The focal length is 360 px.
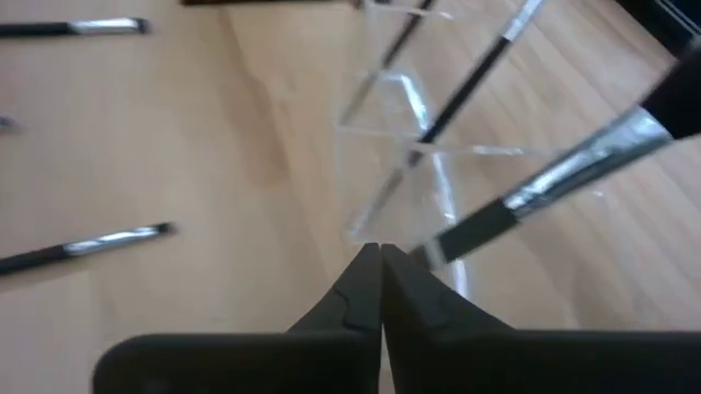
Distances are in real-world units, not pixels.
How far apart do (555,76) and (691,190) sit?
123 millimetres

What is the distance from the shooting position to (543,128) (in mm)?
245

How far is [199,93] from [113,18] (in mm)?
79

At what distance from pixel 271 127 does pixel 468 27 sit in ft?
0.631

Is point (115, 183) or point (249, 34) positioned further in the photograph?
point (249, 34)

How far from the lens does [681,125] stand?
12.0cm

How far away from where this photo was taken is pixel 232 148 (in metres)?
0.187

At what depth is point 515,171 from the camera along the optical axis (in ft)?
0.724

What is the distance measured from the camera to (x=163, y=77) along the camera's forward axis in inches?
7.85

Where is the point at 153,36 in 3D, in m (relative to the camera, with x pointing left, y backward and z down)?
(0.117, -0.213, -0.098)

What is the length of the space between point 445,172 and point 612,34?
0.266 meters

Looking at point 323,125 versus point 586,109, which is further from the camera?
point 586,109

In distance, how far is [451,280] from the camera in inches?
6.90

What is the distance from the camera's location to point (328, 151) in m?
0.198

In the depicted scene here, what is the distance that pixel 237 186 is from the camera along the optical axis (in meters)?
0.177

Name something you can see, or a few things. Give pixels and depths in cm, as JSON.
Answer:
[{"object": "silver ferrule", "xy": [582, 164], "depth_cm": 13.3}]

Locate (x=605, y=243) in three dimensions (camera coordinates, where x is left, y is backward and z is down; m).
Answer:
(-0.152, -0.208, 0.026)

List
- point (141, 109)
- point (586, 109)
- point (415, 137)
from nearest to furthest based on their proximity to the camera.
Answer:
point (141, 109)
point (415, 137)
point (586, 109)
